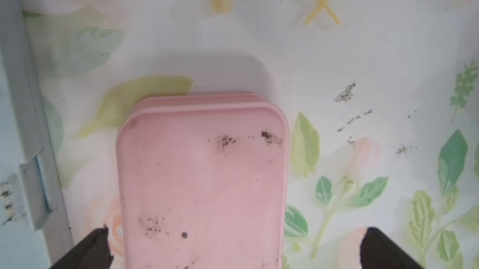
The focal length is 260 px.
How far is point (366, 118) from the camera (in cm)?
18.3
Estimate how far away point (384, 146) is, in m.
0.192
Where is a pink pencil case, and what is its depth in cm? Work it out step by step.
Location: (201, 147)
Edge pixels: (122, 215), (284, 215)
Size in pixels = 284 − 122 = 162 px
Real size ≈ 8.4 cm
Depth = focal length × real size ÷ size in pixels = 260 × 8.4 ÷ 162 = 13.5 cm
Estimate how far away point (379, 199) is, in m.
0.201
